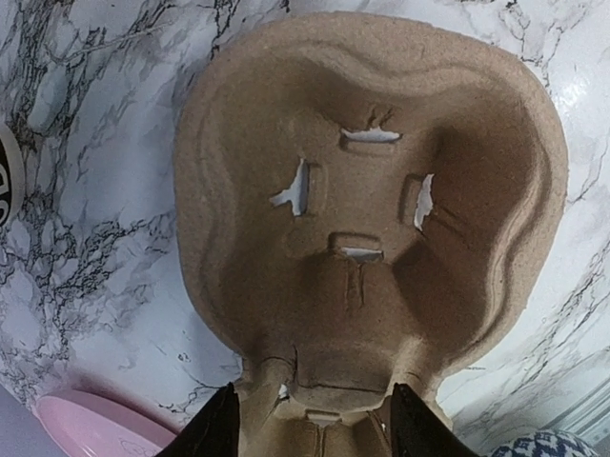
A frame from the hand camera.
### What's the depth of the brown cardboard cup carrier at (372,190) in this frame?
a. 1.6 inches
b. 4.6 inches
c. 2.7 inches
b.

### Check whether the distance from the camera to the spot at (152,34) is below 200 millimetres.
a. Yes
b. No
a.

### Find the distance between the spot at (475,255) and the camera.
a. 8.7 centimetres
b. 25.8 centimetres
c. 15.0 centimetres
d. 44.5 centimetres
a.

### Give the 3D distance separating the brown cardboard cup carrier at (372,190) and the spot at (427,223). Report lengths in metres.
0.024 metres

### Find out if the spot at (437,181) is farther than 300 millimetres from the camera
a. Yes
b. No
b.

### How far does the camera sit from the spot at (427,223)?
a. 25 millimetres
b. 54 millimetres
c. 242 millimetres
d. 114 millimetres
d.

